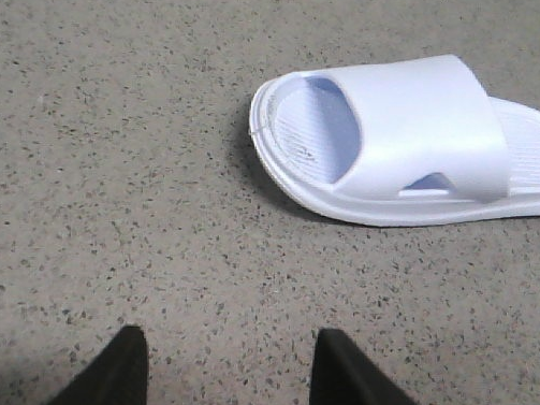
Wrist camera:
Straight-line range from the fingertips to the slipper at (404,143): 174 millimetres.
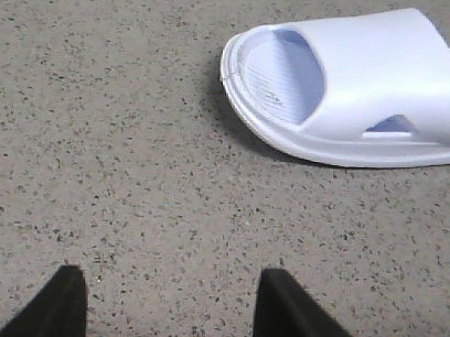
Straight-line range from the fingertips to the slipper at (367,90): 202 millimetres.
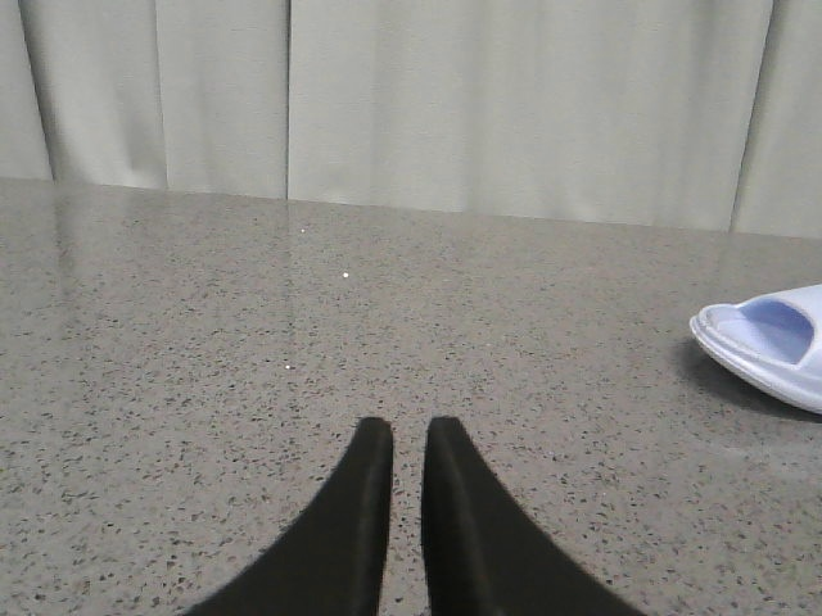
Straight-line range from the fingertips to the slipper at (763,339): 300 millimetres.
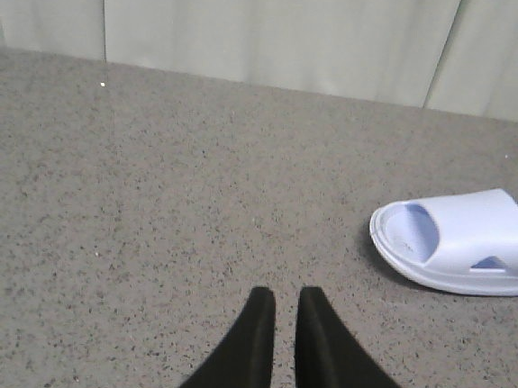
Straight-line range from the fingertips to the slipper at (467,244): 271 millimetres.
